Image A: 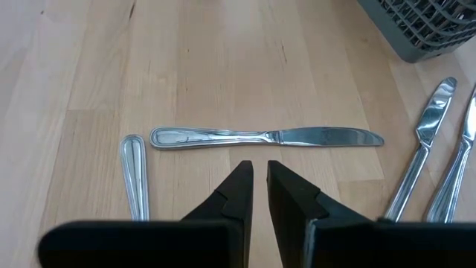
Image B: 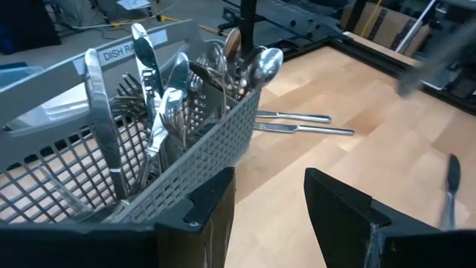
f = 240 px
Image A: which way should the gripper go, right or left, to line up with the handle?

Right.

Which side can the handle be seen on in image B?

Right.

